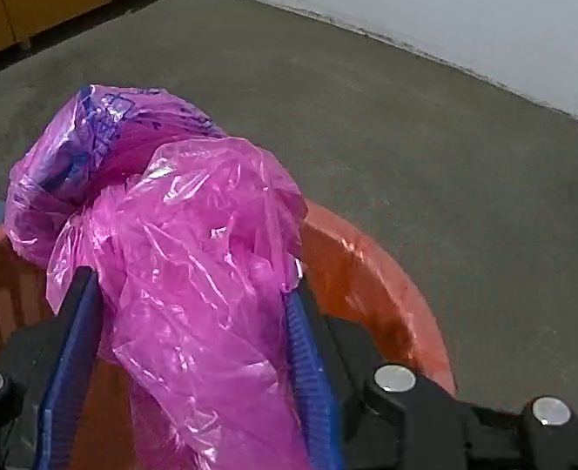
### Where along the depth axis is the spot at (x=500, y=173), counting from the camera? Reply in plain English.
104.1cm from the camera.

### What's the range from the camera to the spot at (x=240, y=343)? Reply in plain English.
Looks like 10.9cm.

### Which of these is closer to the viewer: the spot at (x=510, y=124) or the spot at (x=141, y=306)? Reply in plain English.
It's the spot at (x=141, y=306).

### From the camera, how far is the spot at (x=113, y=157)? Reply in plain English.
About 13.7cm from the camera.

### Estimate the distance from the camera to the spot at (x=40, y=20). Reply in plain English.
Depth: 152.5cm.

